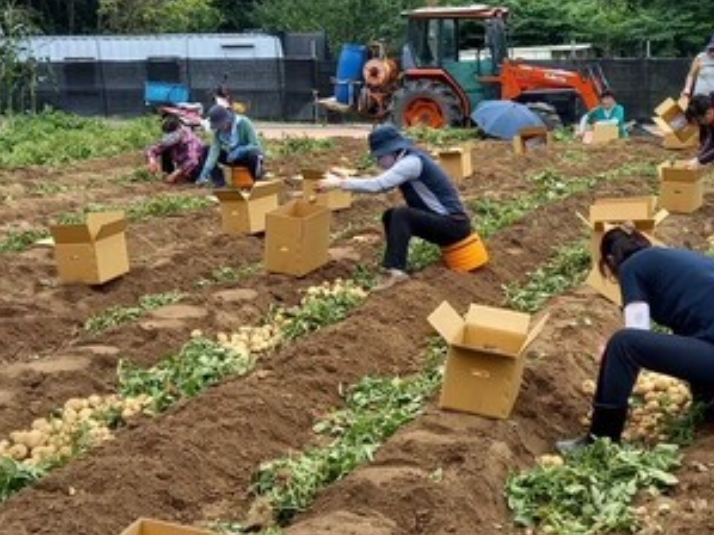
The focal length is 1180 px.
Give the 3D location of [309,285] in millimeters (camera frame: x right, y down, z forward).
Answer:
(-377, 143, 9373)

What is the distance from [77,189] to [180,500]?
10419 mm

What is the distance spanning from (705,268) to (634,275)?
346 millimetres

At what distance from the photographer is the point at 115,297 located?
363 inches

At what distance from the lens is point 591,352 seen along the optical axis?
764cm

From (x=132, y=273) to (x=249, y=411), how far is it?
3.71 meters

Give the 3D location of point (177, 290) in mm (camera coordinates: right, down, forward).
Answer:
(-1429, 183, 9482)

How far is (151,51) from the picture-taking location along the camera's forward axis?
34.4 meters

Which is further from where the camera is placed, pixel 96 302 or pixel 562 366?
pixel 96 302

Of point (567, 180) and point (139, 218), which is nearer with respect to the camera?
point (139, 218)

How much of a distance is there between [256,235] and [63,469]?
19.1 feet

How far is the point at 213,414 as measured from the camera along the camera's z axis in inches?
248

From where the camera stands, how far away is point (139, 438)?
5.95 m

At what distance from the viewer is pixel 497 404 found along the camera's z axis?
245 inches

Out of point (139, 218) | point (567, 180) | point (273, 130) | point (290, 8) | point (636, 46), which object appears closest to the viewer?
point (139, 218)

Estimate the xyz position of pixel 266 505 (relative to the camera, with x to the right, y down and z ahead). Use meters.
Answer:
(-0.42, 1.09, 5.43)

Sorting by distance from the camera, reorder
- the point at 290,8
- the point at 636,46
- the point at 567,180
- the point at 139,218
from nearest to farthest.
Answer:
the point at 139,218
the point at 567,180
the point at 636,46
the point at 290,8

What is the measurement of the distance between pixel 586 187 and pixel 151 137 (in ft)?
31.5

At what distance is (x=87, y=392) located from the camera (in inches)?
273

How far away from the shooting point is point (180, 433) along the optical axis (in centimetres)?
599

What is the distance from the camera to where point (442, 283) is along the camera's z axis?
9279 mm

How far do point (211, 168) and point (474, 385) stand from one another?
9127mm

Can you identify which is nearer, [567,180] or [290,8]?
[567,180]
